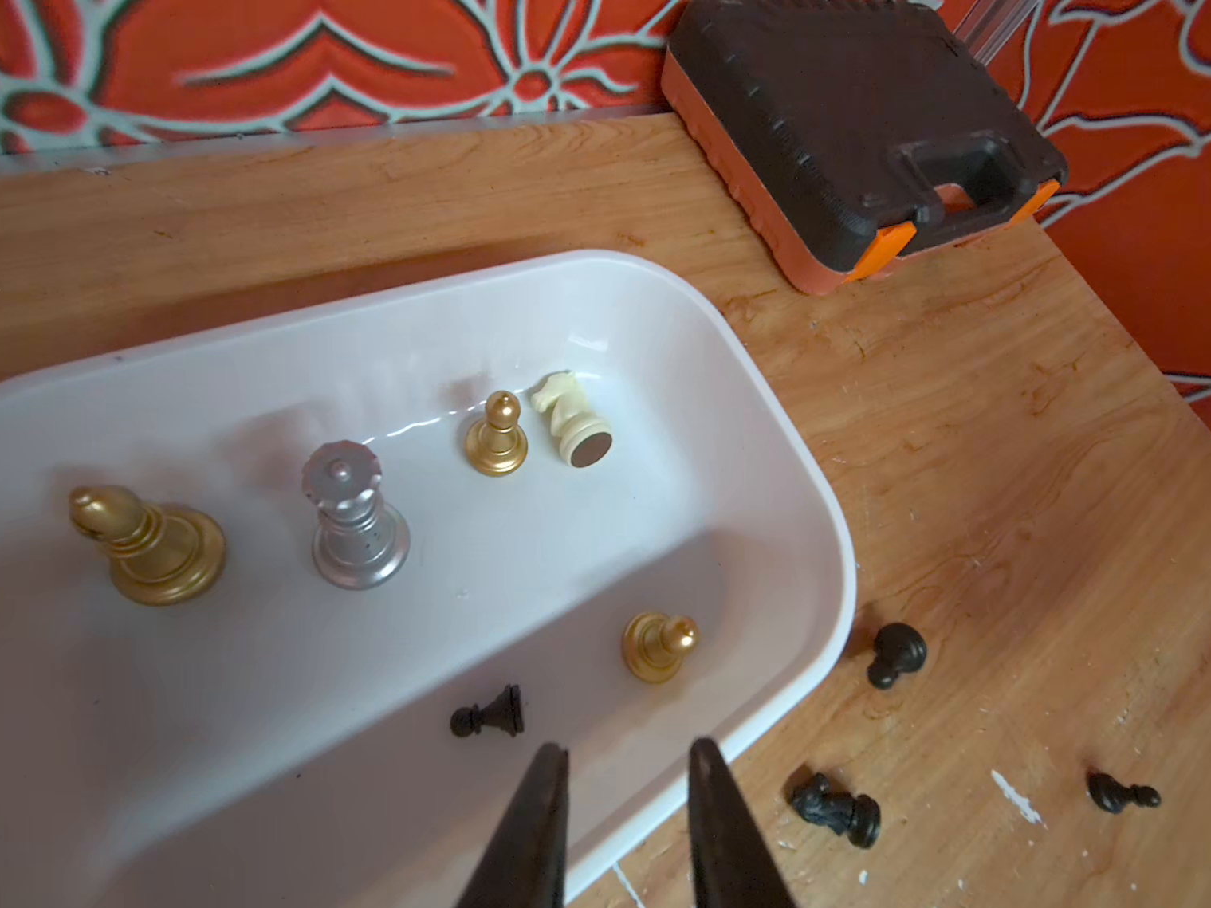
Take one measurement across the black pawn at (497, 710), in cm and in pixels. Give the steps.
Real span ≈ 2.2 cm
Endpoints: (454, 711), (521, 710)
Span in the image = √((521 - 454)² + (711 - 710)²) = 67 px
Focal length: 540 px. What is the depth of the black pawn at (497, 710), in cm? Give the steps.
Depth = focal length × real span / span in the image = 540 × 2.2 / 67 = 17.7 cm
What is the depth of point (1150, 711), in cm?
28.7
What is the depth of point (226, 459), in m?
0.18
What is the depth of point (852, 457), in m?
0.29
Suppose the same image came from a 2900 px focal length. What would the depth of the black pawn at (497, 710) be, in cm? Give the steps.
Depth = focal length × real span / span in the image = 2900 × 2.2 / 67 = 95.2 cm
